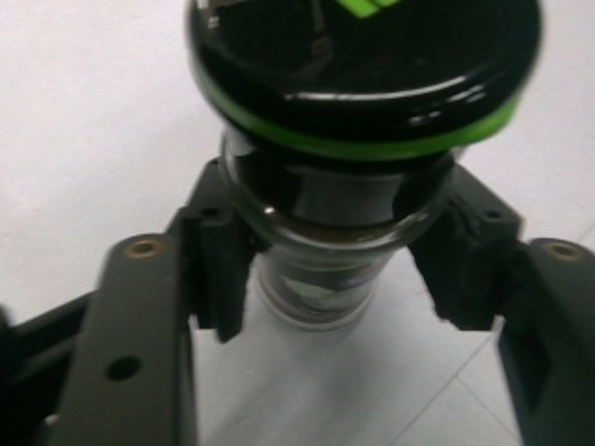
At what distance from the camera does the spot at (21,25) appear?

19.3 cm.

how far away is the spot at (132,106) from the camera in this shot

17.4 cm.

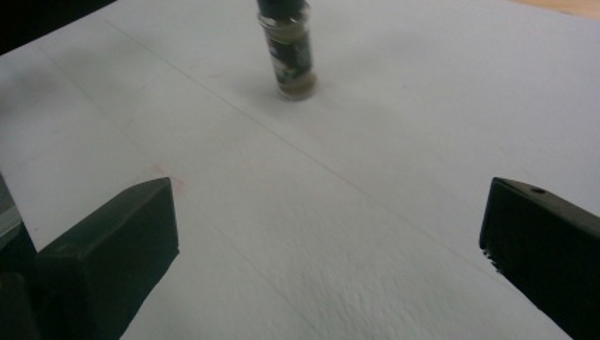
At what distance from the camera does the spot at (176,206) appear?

24.5 cm.

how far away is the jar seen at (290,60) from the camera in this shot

26.0 cm.

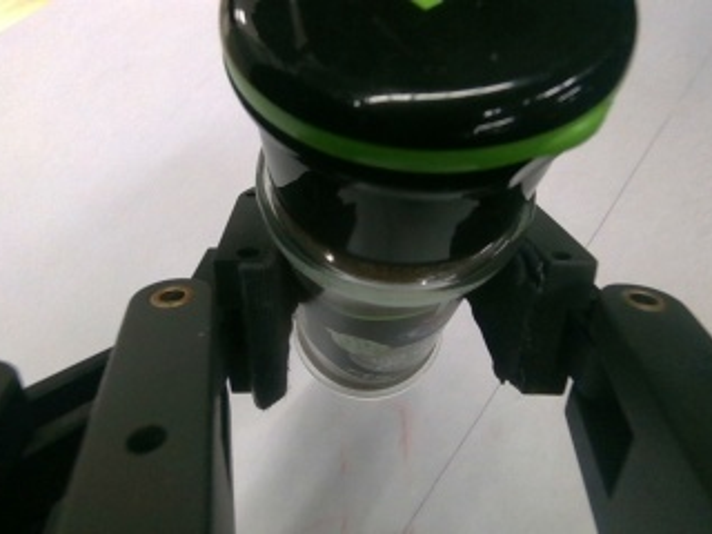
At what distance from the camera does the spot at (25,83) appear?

23.1 cm.

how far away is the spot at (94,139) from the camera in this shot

22.0 cm.

